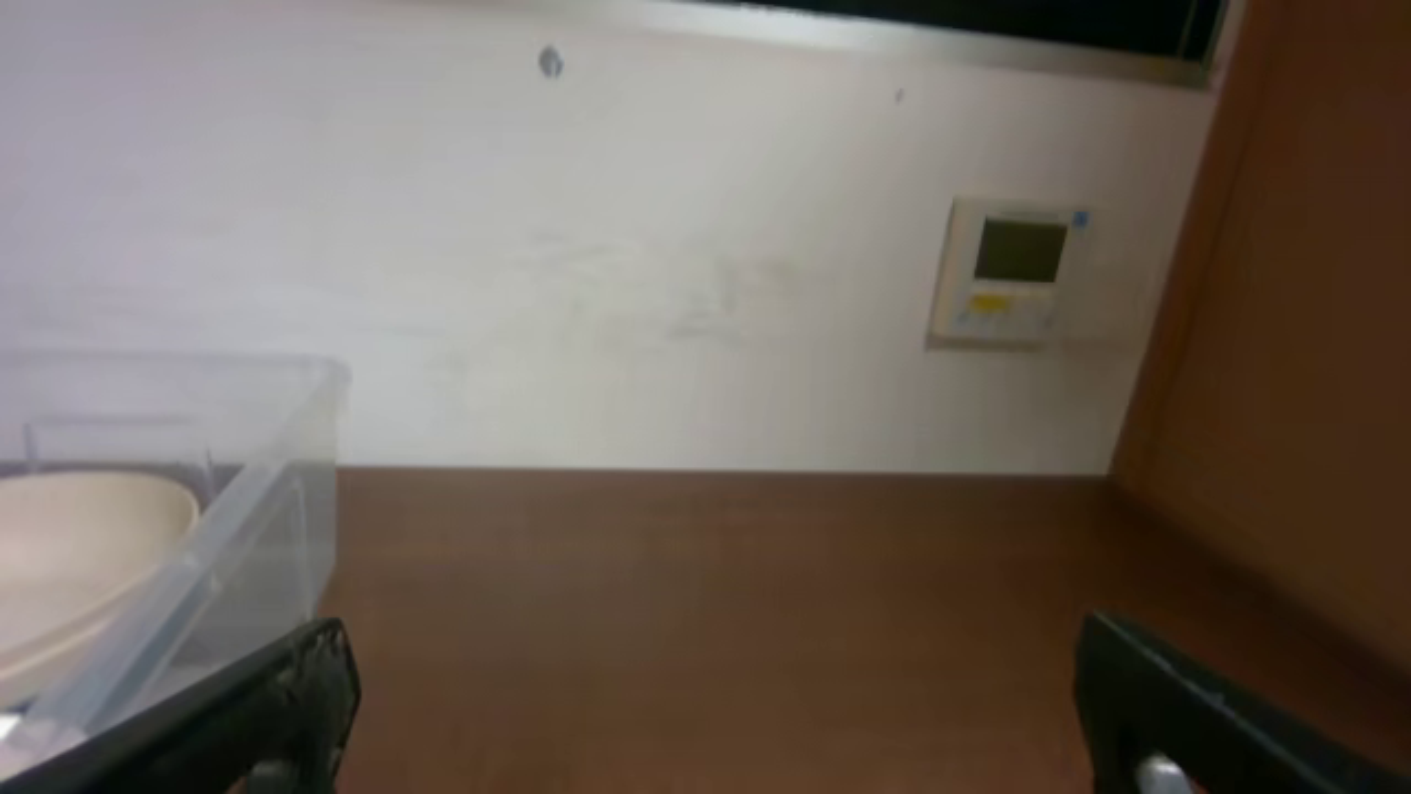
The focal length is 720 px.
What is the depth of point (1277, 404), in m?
0.561
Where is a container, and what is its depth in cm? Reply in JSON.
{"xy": [217, 422], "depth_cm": 43.8}
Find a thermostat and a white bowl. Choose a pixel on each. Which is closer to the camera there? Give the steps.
Thermostat: at (1017, 241), depth ≈ 61.9 cm
White bowl: at (95, 526), depth ≈ 39.7 cm
Compare the depths: 39.7 < 61.9
Closer: white bowl
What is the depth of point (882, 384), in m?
0.652
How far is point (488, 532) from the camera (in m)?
0.529
